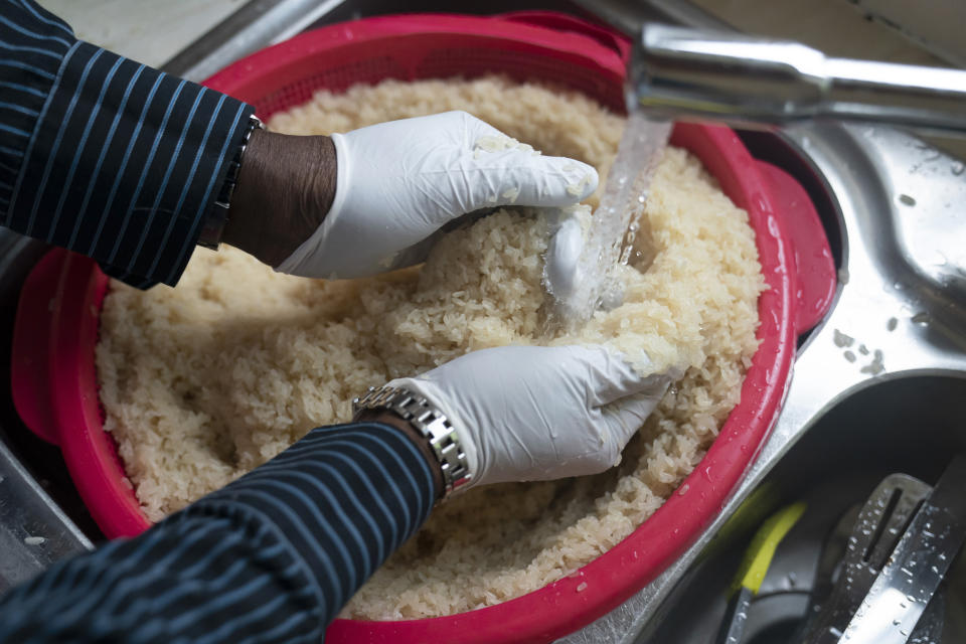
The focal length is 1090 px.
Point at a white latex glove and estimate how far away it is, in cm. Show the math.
Location: (424, 190)
Edge pixels: (276, 269), (590, 166)
Span in pixels = sqrt((590 - 276)^2 + (269 - 166)^2) = 330 px
Actual span: about 17.3 cm
Depth = focal length * actual span / span in pixels = 1090 * 17.3 / 330 = 57.1 cm
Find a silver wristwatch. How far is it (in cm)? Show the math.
Location: (425, 427)
Edge pixels: (370, 386), (472, 476)
Span in pixels = sqrt((472 - 370)^2 + (476 - 386)^2) = 136 px
Actual span: about 6.5 cm
Depth = focal length * actual span / span in pixels = 1090 * 6.5 / 136 = 52.1 cm
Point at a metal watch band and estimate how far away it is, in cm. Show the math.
Location: (226, 193)
Edge pixels: (206, 248), (256, 116)
Span in pixels = sqrt((256 - 206)^2 + (248 - 116)^2) = 141 px
Actual span: about 7.4 cm
Depth = focal length * actual span / span in pixels = 1090 * 7.4 / 141 = 57.2 cm
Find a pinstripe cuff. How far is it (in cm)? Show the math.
Location: (125, 165)
Edge pixels: (85, 254), (167, 76)
Span in pixels = sqrt((167 - 85)^2 + (254 - 76)^2) = 196 px
Actual span: about 9.9 cm
Depth = focal length * actual span / span in pixels = 1090 * 9.9 / 196 = 55.1 cm
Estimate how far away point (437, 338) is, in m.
0.586
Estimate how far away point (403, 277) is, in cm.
64.5
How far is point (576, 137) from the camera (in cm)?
68.5
